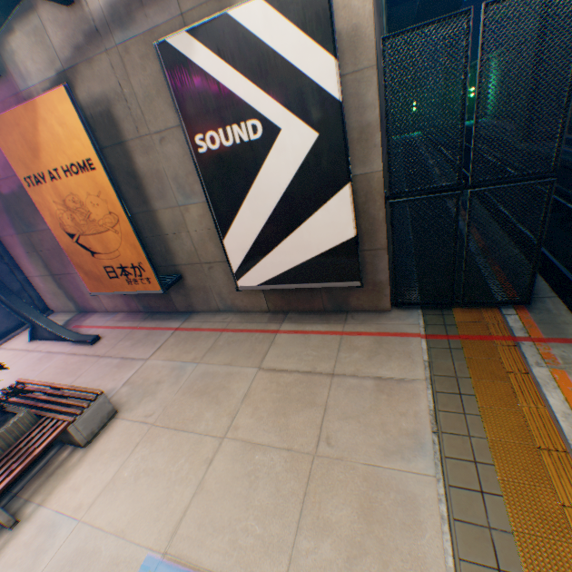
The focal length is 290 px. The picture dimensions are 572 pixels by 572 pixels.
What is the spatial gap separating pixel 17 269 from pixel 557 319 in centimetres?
1493

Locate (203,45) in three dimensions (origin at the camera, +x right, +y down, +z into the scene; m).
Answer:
(-1.19, -3.48, 4.23)

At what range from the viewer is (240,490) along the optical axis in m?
3.84

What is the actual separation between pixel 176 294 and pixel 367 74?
6818mm

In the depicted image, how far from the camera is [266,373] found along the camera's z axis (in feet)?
18.5

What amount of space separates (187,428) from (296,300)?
3605mm

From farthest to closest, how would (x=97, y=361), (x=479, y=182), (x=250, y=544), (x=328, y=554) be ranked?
(x=97, y=361) → (x=479, y=182) → (x=250, y=544) → (x=328, y=554)

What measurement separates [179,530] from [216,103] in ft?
19.6

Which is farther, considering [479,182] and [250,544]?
[479,182]

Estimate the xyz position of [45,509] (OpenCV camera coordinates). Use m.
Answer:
(-3.50, 3.26, 4.19)

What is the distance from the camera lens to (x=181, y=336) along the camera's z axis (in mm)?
7485

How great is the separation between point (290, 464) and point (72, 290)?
9.64 m

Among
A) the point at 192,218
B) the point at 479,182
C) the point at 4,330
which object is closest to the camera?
the point at 479,182

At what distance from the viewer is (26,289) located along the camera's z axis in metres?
10.1

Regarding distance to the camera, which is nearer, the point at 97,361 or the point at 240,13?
the point at 240,13

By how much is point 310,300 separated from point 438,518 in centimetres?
458

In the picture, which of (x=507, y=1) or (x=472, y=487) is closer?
(x=472, y=487)

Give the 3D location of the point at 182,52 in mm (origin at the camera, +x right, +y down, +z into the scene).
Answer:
(-1540, -3486, 4350)

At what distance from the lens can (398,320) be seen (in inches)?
244

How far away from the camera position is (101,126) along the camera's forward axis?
635 centimetres

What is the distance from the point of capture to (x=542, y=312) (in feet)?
18.1

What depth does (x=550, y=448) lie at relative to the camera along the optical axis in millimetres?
3530

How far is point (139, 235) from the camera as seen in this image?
6.52 meters
